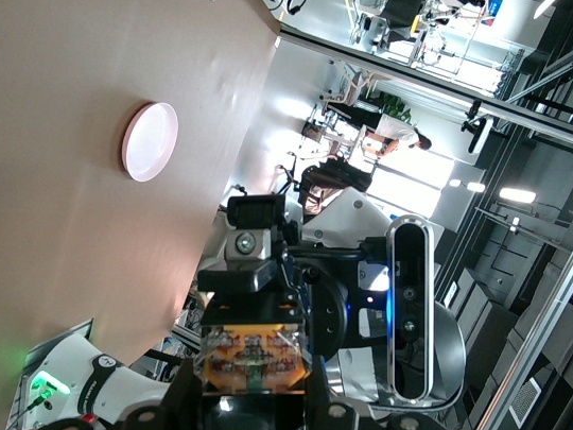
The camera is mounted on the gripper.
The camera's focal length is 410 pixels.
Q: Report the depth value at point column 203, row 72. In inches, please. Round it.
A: About 41 in.
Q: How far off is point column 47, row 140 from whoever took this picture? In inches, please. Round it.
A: It's about 26 in away.
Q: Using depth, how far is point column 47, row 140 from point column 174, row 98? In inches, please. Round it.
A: About 14 in, straight-line.
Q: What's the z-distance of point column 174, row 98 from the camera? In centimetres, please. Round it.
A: It's 96 cm away.
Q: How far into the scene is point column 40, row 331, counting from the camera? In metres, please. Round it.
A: The depth is 0.83 m.
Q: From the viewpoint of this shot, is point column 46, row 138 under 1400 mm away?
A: yes
